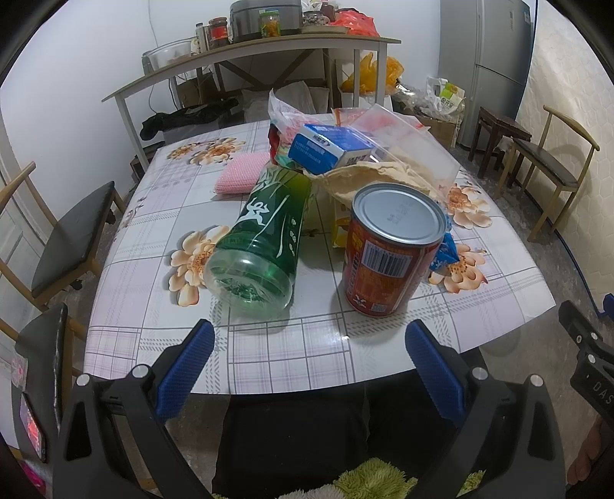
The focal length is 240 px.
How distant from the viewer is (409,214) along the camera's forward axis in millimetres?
144

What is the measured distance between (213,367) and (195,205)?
9.41 inches

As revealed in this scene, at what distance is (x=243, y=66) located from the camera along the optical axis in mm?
1270

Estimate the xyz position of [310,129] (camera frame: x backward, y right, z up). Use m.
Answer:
(-0.177, 0.003, 0.108)

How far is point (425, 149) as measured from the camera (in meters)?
0.247

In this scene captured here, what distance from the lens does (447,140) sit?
121.8cm

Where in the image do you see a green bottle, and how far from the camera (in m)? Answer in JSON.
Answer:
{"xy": [261, 245], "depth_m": 0.168}

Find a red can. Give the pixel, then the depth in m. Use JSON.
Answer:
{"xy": [391, 250], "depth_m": 0.132}

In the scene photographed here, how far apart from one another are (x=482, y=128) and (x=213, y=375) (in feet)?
6.144

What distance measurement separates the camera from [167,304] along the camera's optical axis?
0.214 metres

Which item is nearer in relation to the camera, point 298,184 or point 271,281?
point 271,281

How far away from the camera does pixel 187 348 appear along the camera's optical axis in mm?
82

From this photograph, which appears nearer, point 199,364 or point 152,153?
point 199,364

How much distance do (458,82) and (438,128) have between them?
2.141 ft

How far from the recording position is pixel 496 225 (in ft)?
0.852

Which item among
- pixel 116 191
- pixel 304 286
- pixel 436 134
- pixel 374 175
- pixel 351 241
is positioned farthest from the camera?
pixel 436 134

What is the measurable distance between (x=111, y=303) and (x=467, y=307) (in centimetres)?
40.4

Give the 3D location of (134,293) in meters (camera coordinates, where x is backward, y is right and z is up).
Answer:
(-0.224, -0.205, -0.042)

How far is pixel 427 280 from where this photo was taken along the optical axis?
215 mm
